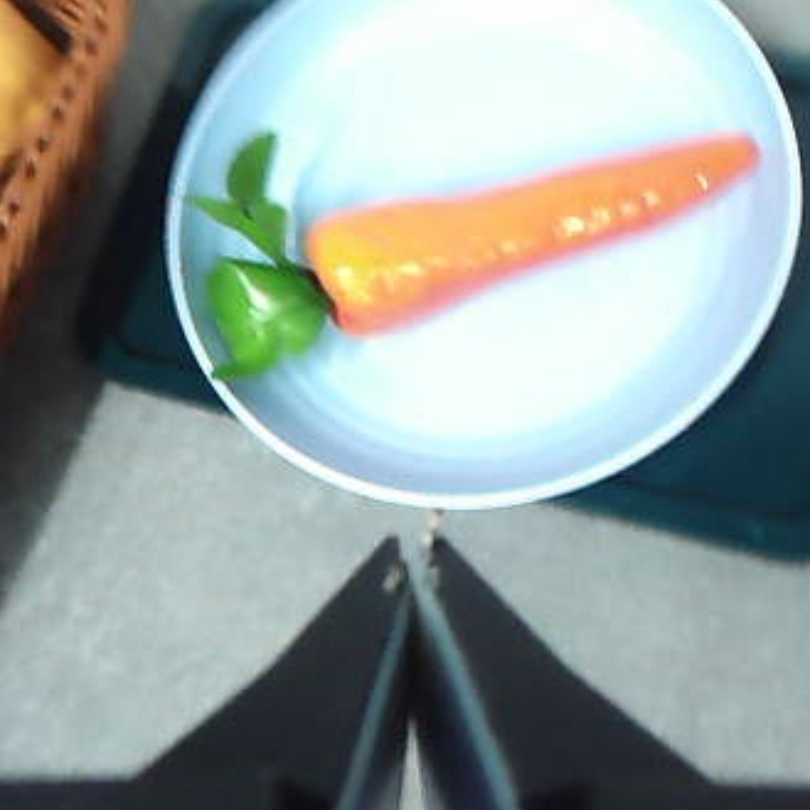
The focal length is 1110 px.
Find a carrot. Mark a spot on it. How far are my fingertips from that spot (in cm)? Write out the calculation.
Where the fingertips would meet: at (422, 617), depth ≈ 12.3 cm
Carrot: at (390, 262), depth ≈ 33.0 cm
Forward = object depth − fingertip depth = 33.0 − 12.3 = 20.7 cm
Right of the fingertips ≈ -0.8 cm
Down from the fingertips ≈ -5.6 cm
Distance = √(forward² + right² + down²) = √(20.7² + (-0.8)² + (-5.6)²) = 21.5 cm
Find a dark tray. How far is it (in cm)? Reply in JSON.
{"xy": [774, 476], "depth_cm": 32.9}
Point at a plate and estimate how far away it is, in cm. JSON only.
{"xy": [473, 52], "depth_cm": 38.4}
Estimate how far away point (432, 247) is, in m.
0.332
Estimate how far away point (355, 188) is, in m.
0.382
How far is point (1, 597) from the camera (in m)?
0.373
